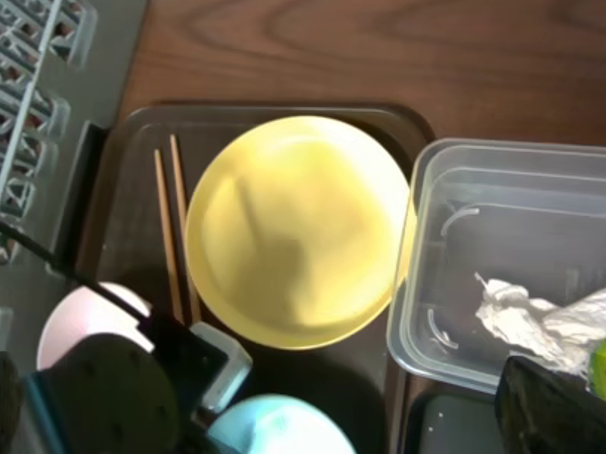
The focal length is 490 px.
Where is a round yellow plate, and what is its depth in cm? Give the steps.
Position in the image: (301, 194)
Endpoints: (274, 345), (313, 116)
Size in the image = √((313 - 274)² + (345 - 116)²) = 232 px
True size ≈ 18.8 cm
Distance = focal length × true size / size in the image = 490 × 18.8 / 232 = 39.7 cm
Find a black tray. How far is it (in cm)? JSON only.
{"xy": [353, 387], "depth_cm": 35.5}
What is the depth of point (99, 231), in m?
0.47
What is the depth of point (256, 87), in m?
0.45
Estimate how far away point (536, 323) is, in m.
0.30
